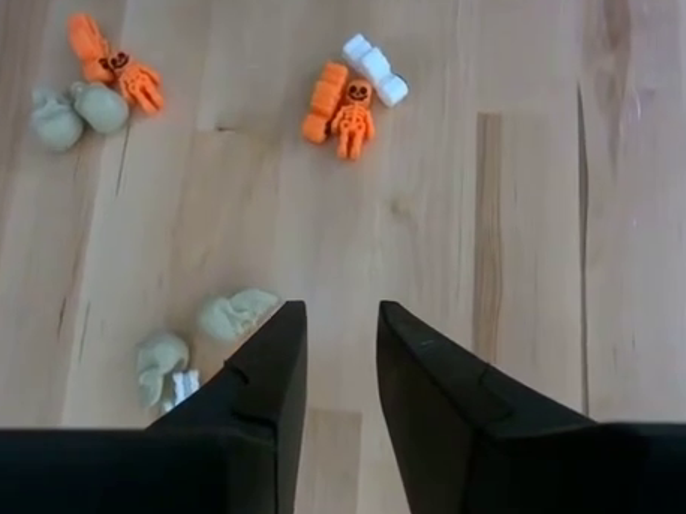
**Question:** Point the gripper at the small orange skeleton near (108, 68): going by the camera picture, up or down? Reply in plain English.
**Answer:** Up, in the image.

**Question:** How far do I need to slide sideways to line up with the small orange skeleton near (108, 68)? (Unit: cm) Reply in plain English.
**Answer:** About 10.5 centimetres to the left, I think.

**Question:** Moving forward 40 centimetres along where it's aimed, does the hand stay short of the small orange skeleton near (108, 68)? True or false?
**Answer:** False.

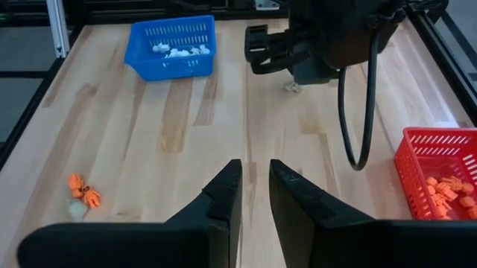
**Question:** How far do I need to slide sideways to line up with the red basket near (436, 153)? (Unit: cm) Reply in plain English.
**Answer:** About 26.8 centimetres to the right, I think.

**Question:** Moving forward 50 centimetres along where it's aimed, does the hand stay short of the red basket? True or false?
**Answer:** False.

